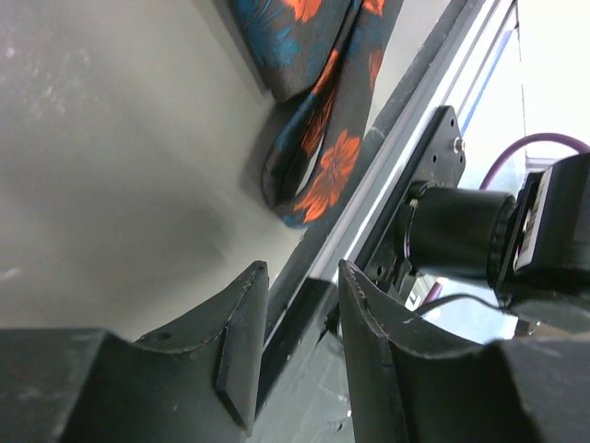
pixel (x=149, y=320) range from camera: 13 centimetres
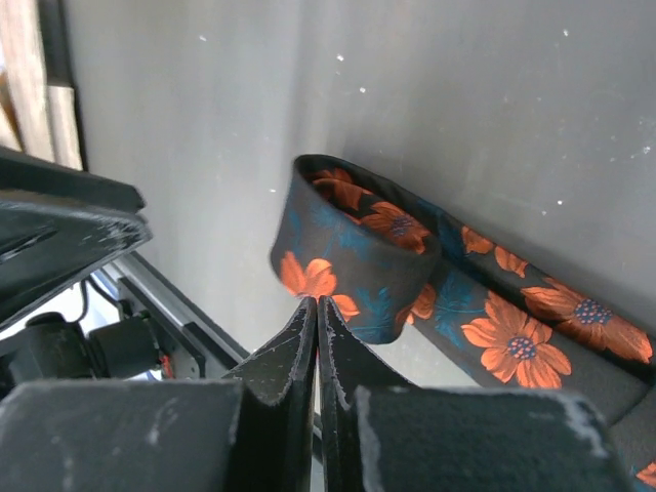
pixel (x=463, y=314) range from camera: 17 centimetres
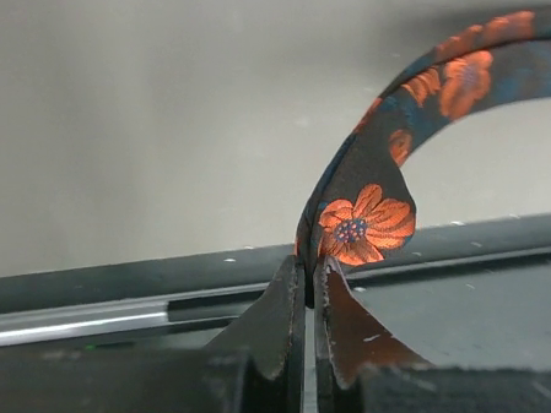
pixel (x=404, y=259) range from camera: 32 centimetres
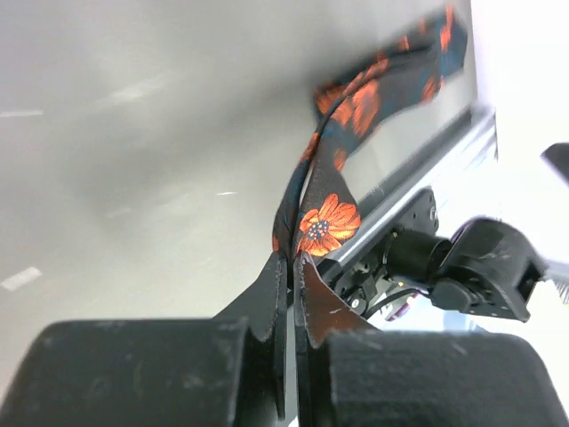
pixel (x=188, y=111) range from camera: 24 centimetres
